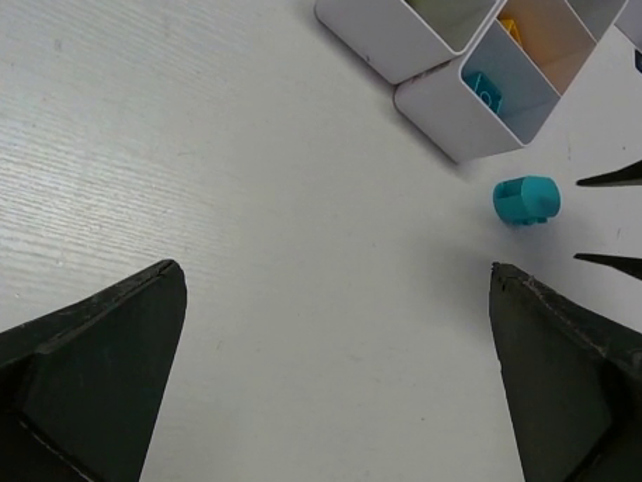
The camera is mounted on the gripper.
how far is the spot at [465, 167] from the spot at [243, 6] in real life
A rough figure will do. Reply in plain English.
=> They're about 0.24 m apart.
What's the distance from my viewpoint to the spot at [243, 6]? A rough figure will do. Reply in plain English.
=> Roughly 0.37 m from the viewpoint.
Estimate the camera's range to the spot at [426, 352]. A rough figure will do. Reply in plain English.
=> 0.43 m, roughly.
Farther one, the spot at [283, 120] or the spot at [107, 114]? Reply in plain English.
=> The spot at [283, 120], by depth.
How much distance separates the camera from the spot at [465, 167]? A rough figure will do. Reply in plain English.
=> It's about 0.48 m away.
How far off is the spot at [48, 145] from whoever took this picture? A rough figure will do. Reply in plain English.
=> Approximately 0.29 m.
What's the camera's distance to the spot at [637, 83]? A rough figure will do. Reply in plain English.
=> Looks like 0.72 m.
Give an estimate of the distance between the spot at [426, 352] and the spot at [283, 120]. A rough figure will do. Reply in plain English.
=> Around 0.21 m, point to point.
